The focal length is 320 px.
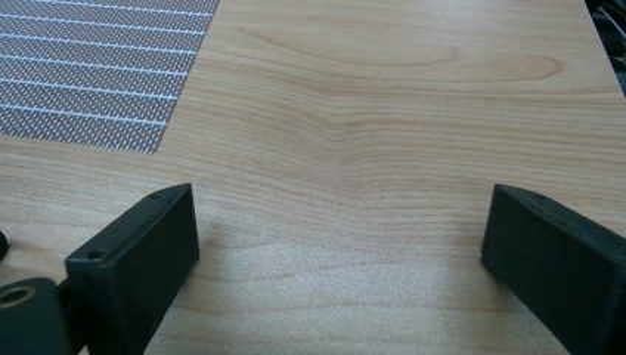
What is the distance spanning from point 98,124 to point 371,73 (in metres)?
0.109

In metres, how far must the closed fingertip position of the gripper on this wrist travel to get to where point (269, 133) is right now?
0.036

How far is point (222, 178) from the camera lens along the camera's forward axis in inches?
4.37

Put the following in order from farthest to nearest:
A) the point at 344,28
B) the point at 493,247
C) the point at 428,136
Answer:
the point at 344,28
the point at 428,136
the point at 493,247

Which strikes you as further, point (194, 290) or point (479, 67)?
point (479, 67)

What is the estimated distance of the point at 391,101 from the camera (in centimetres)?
12.7

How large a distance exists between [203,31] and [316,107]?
0.067m

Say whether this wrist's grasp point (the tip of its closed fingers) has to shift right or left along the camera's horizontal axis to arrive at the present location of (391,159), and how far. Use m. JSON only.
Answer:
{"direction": "right", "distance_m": 0.020}

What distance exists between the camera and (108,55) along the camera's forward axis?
0.451 feet

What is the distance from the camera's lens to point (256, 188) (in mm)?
109

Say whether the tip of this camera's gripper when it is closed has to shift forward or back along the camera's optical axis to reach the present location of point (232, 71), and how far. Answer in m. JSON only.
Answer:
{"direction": "forward", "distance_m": 0.021}

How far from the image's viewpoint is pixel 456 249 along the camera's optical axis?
10.0 cm

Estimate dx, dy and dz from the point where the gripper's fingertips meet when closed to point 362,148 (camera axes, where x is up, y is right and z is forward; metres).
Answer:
(0.019, 0.009, 0.004)

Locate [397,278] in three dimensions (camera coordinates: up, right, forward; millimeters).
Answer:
(-30, 26, 96)

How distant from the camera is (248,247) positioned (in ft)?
0.328

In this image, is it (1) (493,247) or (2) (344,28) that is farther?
(2) (344,28)

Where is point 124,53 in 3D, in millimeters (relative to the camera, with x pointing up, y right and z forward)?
(54, -81, 138)

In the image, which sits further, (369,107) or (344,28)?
(344,28)

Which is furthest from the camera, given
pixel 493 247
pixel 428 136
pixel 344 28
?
pixel 344 28

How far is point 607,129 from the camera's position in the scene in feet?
0.396

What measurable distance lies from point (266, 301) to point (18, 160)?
4.06 inches

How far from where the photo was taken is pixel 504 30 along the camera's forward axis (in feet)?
0.478

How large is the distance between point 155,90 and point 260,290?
9.0 centimetres

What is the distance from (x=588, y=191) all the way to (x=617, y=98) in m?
0.050

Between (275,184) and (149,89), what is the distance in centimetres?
6.8

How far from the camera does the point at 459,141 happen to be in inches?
4.65

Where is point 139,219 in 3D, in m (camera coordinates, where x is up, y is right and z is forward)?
(-0.009, -0.037, 0.069)
